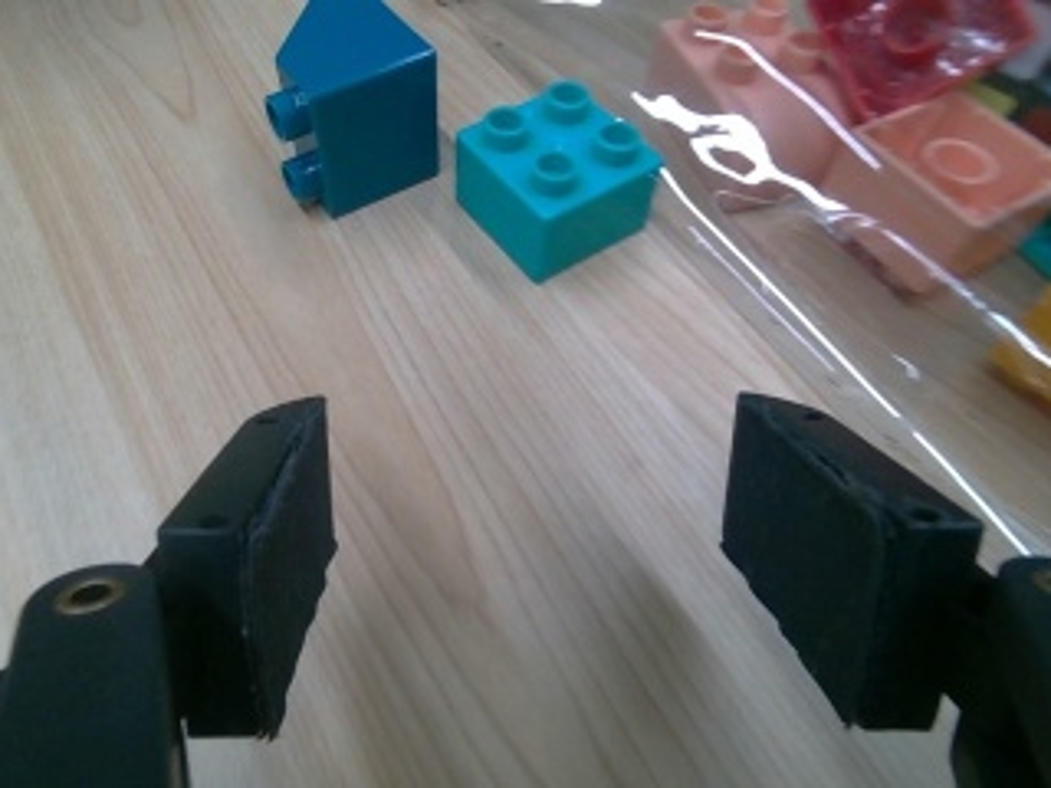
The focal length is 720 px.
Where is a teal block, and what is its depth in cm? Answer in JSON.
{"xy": [559, 165], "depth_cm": 14.4}
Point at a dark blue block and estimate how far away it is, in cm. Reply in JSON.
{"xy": [349, 106], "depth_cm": 14.2}
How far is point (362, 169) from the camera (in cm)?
15.5
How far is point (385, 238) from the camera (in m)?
0.159
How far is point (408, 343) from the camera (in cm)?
14.4
